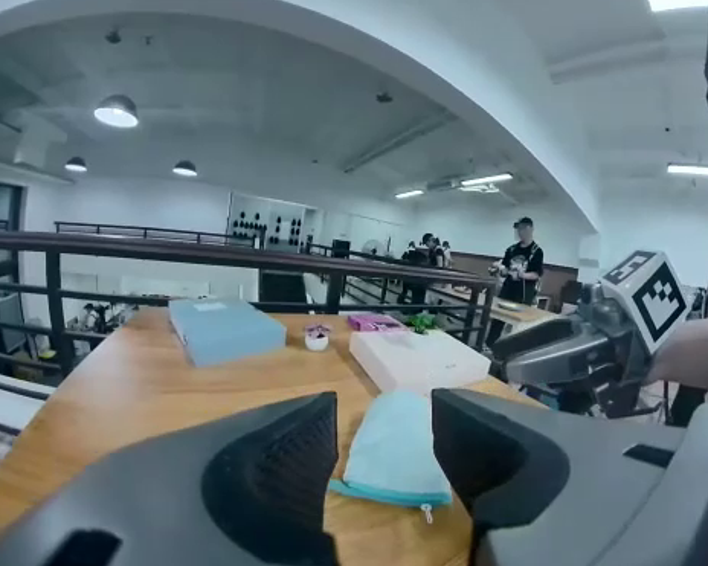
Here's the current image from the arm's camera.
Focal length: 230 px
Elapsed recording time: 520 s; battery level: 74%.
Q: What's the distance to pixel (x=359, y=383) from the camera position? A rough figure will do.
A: 0.5 meters
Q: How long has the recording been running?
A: The recording has been running for 520 seconds.
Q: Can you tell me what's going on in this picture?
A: A gripper is held over a light blue zippered pouch on a wooden table with boxes and small plants, beside a railing in a large white room with people in the background.
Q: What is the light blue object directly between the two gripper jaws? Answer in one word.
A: Pouch
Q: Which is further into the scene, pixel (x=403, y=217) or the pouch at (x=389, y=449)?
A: pixel (x=403, y=217)
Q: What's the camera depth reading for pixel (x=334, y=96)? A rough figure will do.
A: 3.0 meters
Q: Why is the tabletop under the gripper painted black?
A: It isn't black; it's light brown wood.
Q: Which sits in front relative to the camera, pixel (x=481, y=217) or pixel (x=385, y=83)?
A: pixel (x=385, y=83)
